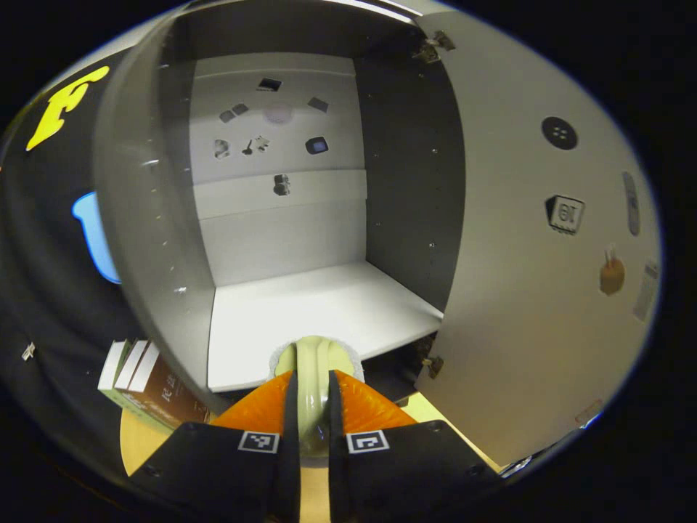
1. the spot at pixel column 445, row 317 or the white shelf floor at column 320, row 306 nearer to camera
(1) the spot at pixel column 445, row 317
(2) the white shelf floor at column 320, row 306
1
2. How far from the spot at pixel column 420, row 218 is the open cabinet at column 153, row 218?
(1) 14.7 in
(2) 22.2 in
1
3. what depth is the spot at pixel column 132, row 365 at
(1) 17.0 in
(2) 9.5 in
2
4. Measure the straight-line distance from the white shelf floor at column 320, row 306 to the spot at pixel column 209, row 354.
(1) 7.9 in
(2) 3.9 in
(3) 1.9 in
1
5. What's farther from the viewpoint: the spot at pixel column 209, row 354 or the open cabinet at column 153, row 218?
(1) the spot at pixel column 209, row 354
(2) the open cabinet at column 153, row 218
1
